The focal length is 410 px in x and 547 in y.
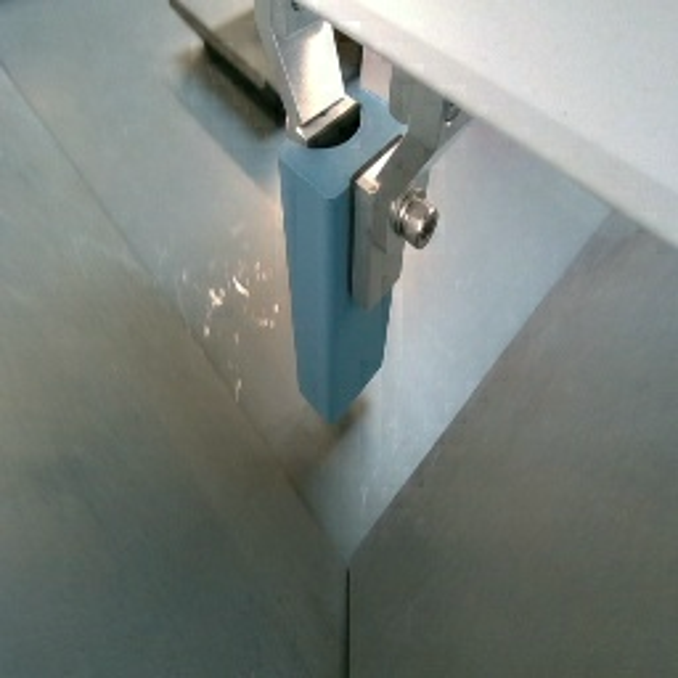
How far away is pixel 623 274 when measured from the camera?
0.715 feet

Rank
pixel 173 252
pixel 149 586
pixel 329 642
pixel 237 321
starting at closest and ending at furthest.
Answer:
pixel 149 586
pixel 329 642
pixel 237 321
pixel 173 252

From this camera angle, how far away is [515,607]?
0.121m

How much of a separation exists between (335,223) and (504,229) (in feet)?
0.638

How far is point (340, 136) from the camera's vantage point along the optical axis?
13.4 centimetres

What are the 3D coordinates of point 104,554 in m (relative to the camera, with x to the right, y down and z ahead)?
(-0.066, 0.047, 0.119)

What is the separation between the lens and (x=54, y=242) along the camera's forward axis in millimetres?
204

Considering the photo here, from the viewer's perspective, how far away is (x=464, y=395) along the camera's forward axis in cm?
22.5

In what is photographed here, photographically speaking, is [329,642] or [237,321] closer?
[329,642]

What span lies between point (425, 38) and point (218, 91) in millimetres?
307

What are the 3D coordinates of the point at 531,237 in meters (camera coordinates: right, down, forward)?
(0.136, -0.052, 0.279)

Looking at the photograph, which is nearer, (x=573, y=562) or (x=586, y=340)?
(x=573, y=562)

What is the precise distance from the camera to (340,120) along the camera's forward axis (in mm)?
134

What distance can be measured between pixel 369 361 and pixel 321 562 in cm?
6.8

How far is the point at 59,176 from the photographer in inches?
9.99

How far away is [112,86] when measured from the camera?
336 millimetres

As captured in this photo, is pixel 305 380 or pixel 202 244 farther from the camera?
pixel 202 244

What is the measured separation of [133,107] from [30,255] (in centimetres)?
17.6

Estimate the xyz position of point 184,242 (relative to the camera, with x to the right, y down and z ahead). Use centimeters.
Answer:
(-9.5, -4.7, 26.5)

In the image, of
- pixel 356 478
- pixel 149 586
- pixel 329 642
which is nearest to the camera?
pixel 149 586

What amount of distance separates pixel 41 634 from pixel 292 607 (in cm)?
7.6

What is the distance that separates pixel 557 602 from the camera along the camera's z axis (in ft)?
0.379

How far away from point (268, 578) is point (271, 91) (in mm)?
244
